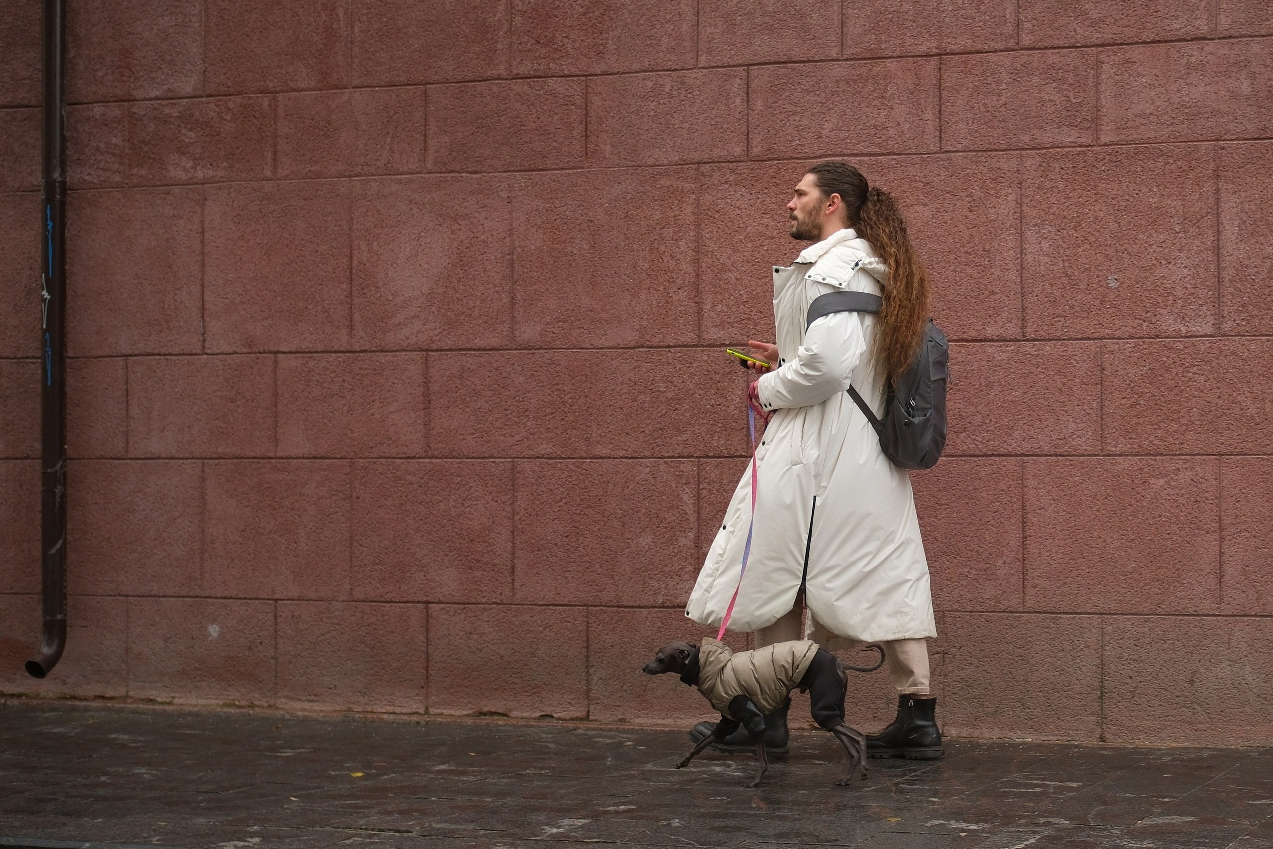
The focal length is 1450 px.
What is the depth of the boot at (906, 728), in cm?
440.0
